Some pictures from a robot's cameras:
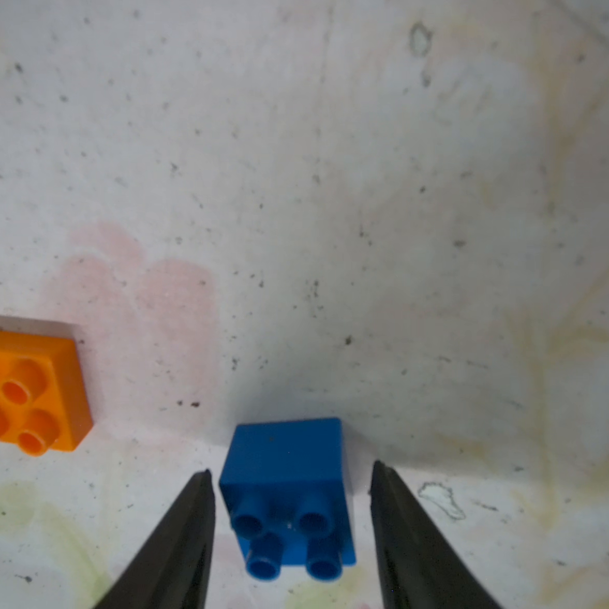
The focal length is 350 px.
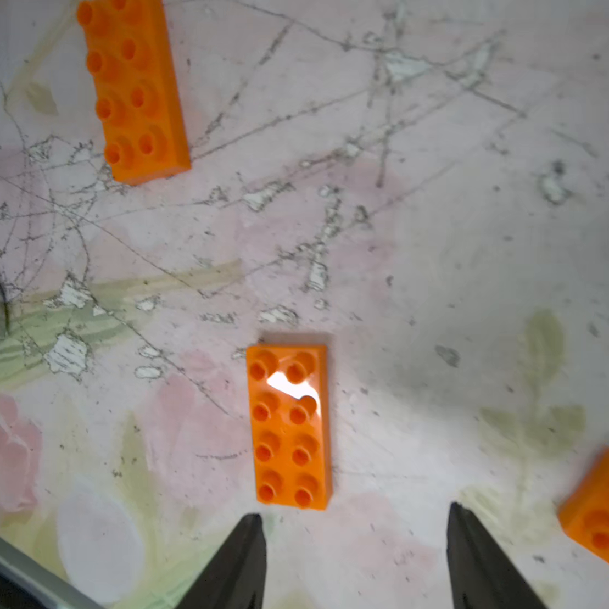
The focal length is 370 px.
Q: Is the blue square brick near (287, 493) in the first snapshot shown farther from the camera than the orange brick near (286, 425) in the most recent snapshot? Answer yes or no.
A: no
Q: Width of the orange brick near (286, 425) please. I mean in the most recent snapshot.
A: about 3.3cm
